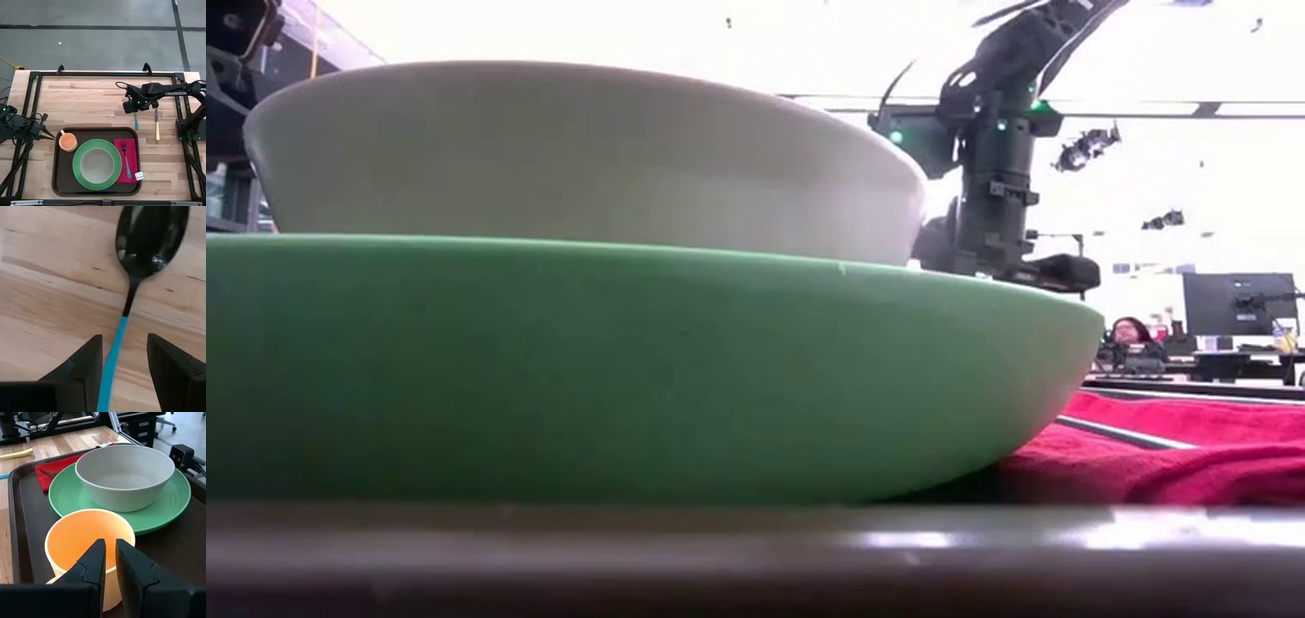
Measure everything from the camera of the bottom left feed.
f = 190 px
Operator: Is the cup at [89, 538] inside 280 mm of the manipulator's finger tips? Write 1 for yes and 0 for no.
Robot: 1
